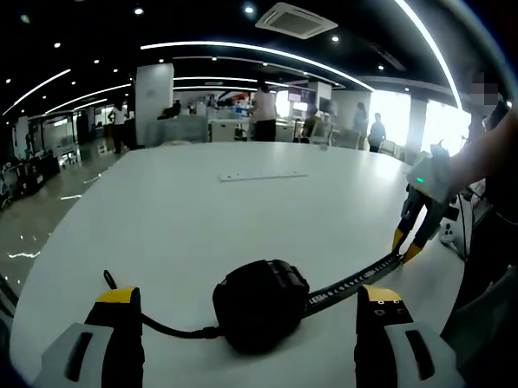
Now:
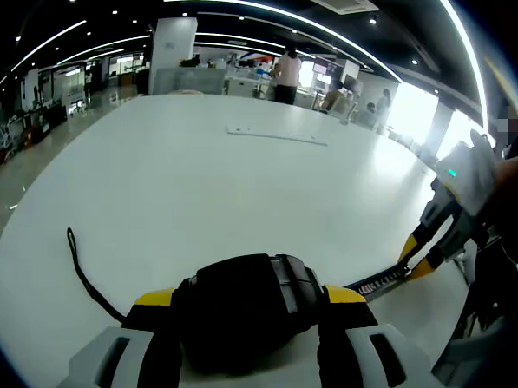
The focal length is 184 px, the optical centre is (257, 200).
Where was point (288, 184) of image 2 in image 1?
[279, 218]
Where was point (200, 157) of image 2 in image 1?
[202, 206]
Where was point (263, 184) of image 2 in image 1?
[258, 221]
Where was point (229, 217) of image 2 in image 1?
[236, 251]
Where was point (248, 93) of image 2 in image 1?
[231, 134]
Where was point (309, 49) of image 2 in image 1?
[281, 78]
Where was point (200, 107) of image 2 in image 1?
[191, 157]
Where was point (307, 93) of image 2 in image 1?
[286, 123]
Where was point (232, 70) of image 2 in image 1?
[213, 112]
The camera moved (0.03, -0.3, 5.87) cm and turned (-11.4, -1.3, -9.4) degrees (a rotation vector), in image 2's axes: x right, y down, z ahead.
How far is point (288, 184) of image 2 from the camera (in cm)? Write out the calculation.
Match in image 1: (279, 218)
Lens distortion: small
Corrected for the turn = (279, 218) rotated by (11.4, 1.3, 9.4) degrees = (283, 185)
Parallax in x = 283 - 288 = -5 px, too small to triangulate
Depth ~ 29.4 cm
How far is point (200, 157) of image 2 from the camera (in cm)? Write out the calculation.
Match in image 1: (202, 206)
Lens distortion: small
Corrected for the turn = (202, 206) rotated by (11.4, 1.3, 9.4) degrees = (208, 160)
Parallax in x = 208 - 200 = 8 px, too small to triangulate
Depth ~ 30.6 cm
